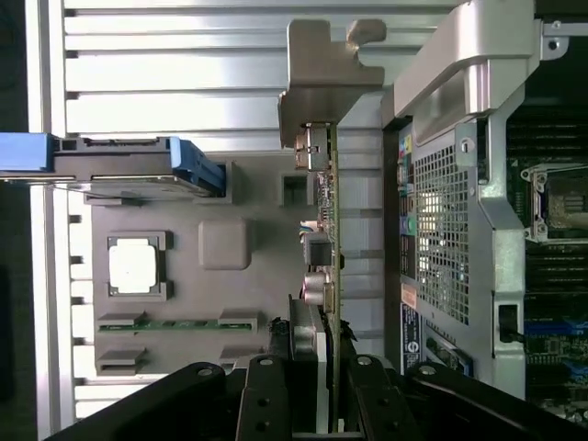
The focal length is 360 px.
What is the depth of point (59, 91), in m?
0.35
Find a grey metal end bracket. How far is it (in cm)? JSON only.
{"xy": [327, 77], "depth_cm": 9.8}
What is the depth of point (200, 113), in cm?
35.2
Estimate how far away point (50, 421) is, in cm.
35.1
